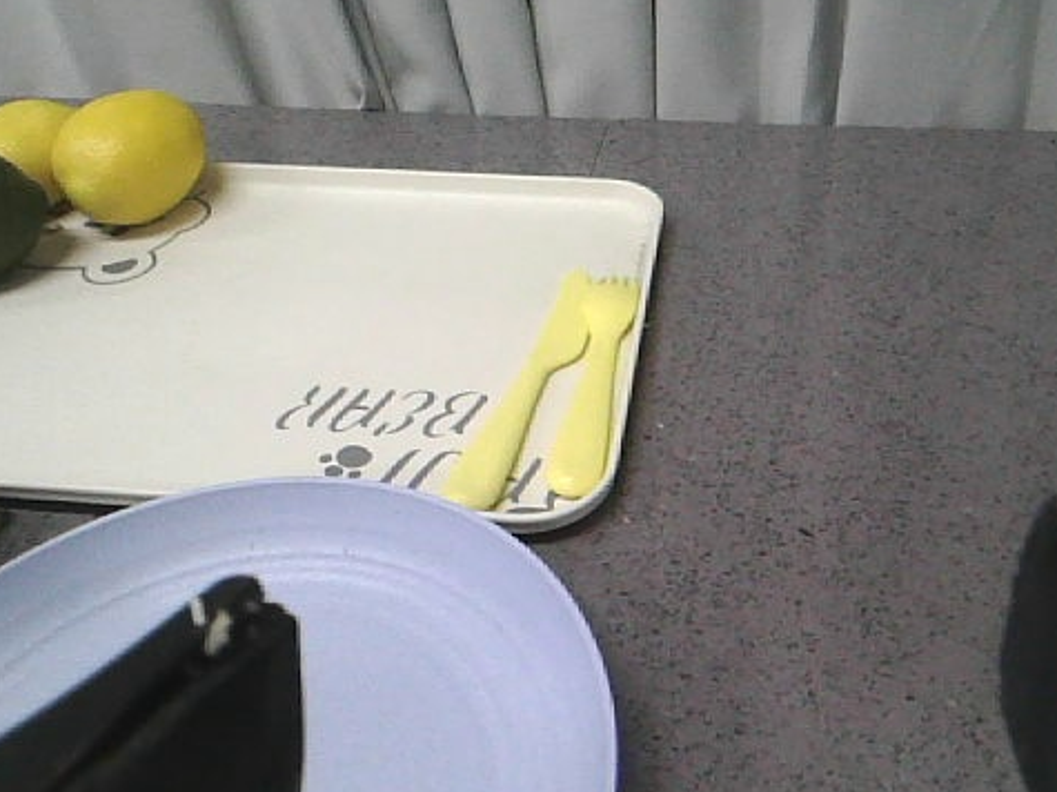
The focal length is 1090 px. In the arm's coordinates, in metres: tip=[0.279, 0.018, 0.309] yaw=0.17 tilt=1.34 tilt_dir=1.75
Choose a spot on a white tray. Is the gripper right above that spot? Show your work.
White tray: pixel (319, 321)
Where the gripper would land: below the image
Offset right in the image ≈ -0.155 m
Offset up in the image ≈ 0.355 m
Image right, in the arm's axes = (cos(yaw), sin(yaw)) = (cos(0.17), sin(0.17)) = (0.986, 0.169)
Image up, in the arm's axes = (-sin(yaw), cos(yaw)) = (-0.169, 0.986)
Move = offset right × image right + offset up × image up = -0.155 × (0.986, 0.169) + 0.355 × (-0.169, 0.986) = (-0.213, 0.324) m
Target = tip + move = (0.279, 0.018) + (-0.213, 0.324) = (0.066, 0.342) m
Distance to move = √((-0.213)² + 0.324²) = 0.388 m
Lined up (within 0.02 m)? 0.388 ≥ 0.02, so no
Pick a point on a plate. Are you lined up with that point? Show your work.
Plate: pixel (461, 737)
Where the gripper would land: below the image
Offset right in the image ≈ -0.062 m
Offset up in the image ≈ 0.130 m
Image right, in the arm's axes = (cos(yaw), sin(yaw)) = (cos(0.17), sin(0.17)) = (0.986, 0.169)
Image up, in the arm's axes = (-sin(yaw), cos(yaw)) = (-0.169, 0.986)
Move = offset right × image right + offset up × image up = -0.062 × (0.986, 0.169) + 0.130 × (-0.169, 0.986) = (-0.083, 0.118) m
Target = tip + move = (0.279, 0.018) + (-0.083, 0.118) = (0.196, 0.136) m
Distance to move = √((-0.083)² + 0.118²) = 0.144 m
Lined up (within 0.02 m)? 0.144 ≥ 0.02, so no
